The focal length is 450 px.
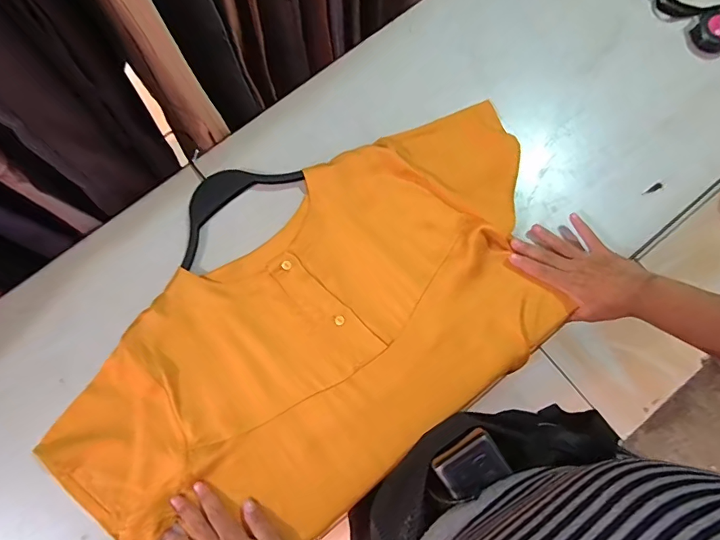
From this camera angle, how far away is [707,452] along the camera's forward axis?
4.011ft

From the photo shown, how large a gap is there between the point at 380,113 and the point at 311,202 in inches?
6.18

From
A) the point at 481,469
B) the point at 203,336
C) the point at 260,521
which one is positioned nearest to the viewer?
the point at 481,469

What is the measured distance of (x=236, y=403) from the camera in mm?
509

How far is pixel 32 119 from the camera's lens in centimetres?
41.5

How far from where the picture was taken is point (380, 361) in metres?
0.528

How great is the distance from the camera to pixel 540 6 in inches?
25.68

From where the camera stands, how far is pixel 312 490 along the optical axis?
0.483m

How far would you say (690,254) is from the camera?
1.400 metres

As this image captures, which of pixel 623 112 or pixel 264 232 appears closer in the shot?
pixel 264 232

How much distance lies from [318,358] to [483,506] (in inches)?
9.83

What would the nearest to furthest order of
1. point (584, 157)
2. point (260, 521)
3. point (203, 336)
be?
point (260, 521)
point (203, 336)
point (584, 157)

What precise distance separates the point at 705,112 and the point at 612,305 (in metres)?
0.327

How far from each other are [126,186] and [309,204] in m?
0.230

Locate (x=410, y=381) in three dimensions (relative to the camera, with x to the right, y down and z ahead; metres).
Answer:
(0.060, 0.134, 0.525)

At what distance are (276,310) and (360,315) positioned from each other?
0.103 meters

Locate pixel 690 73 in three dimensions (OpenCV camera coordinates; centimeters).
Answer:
(45.0, -26.6, 63.2)

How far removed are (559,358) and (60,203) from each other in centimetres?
123.8

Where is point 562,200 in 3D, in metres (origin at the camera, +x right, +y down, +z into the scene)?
(0.261, -0.089, 0.587)

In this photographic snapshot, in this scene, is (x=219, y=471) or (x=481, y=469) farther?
(x=219, y=471)

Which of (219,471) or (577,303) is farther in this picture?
(577,303)

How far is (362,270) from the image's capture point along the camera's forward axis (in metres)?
0.554

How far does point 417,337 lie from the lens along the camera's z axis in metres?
0.535
